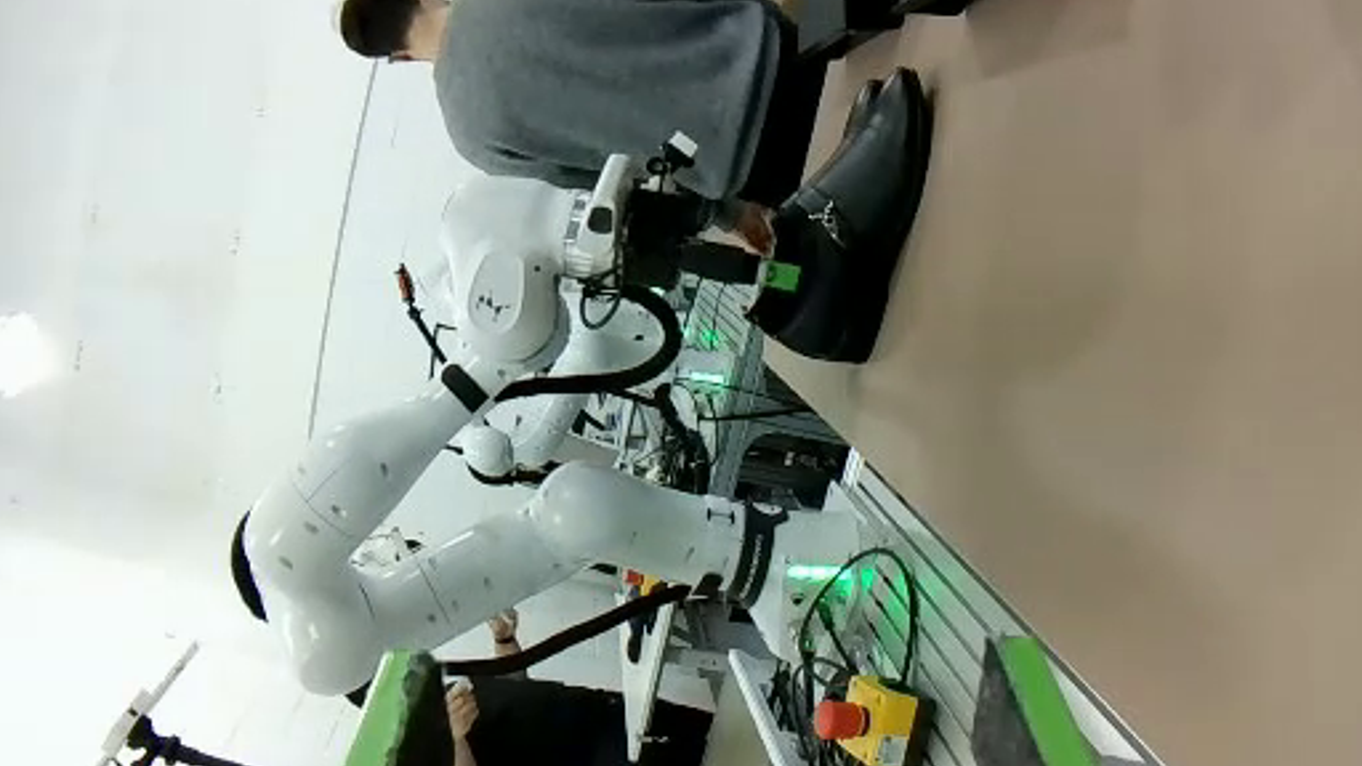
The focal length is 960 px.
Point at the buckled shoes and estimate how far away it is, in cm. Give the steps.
Location: (849, 224)
Edges: (801, 355), (889, 75)
Apparent span = √((889 - 801)² + (355 - 75)²) = 294 px
Real span ≈ 26.9 cm
Distance = focal length × real span / apparent span = 960 × 26.9 / 294 = 87.8 cm
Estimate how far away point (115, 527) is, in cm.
451.1
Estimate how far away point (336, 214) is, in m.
5.017
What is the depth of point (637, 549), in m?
1.077
